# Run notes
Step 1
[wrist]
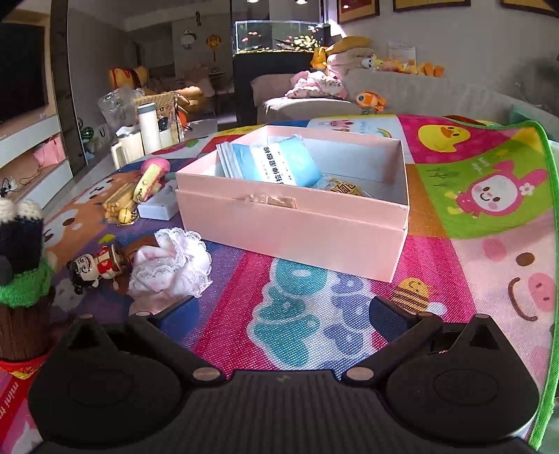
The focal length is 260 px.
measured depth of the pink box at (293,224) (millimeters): 192
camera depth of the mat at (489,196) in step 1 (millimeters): 249
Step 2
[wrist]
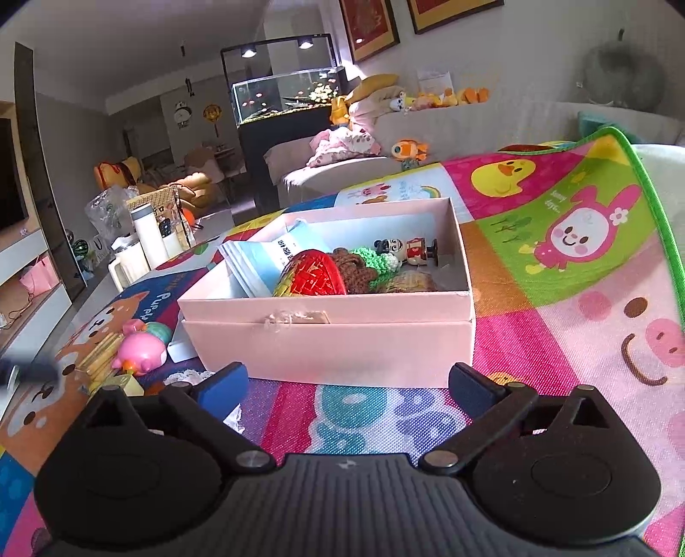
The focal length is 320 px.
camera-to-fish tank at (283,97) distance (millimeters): 2210
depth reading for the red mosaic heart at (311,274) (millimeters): 203
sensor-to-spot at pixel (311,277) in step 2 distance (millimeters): 203
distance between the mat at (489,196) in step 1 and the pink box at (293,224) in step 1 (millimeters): 261
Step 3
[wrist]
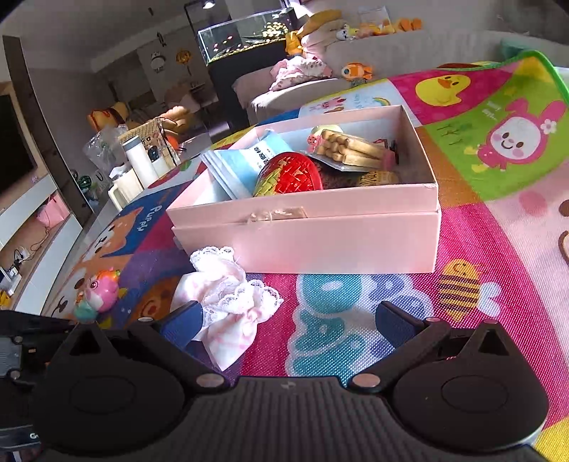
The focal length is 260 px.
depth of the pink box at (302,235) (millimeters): 167
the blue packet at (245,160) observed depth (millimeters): 241
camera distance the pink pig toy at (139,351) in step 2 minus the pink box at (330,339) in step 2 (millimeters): 53
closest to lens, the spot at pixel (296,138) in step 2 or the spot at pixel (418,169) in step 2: spot at pixel (418,169) in step 2
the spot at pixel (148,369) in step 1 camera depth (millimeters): 52
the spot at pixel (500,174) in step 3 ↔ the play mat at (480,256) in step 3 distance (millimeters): 117
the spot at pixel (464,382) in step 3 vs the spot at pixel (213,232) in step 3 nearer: spot at pixel (464,382) in step 3
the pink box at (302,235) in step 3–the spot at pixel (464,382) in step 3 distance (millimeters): 131
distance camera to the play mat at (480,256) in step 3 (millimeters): 153
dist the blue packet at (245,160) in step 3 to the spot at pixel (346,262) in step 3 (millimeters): 137
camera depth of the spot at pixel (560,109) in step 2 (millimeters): 736
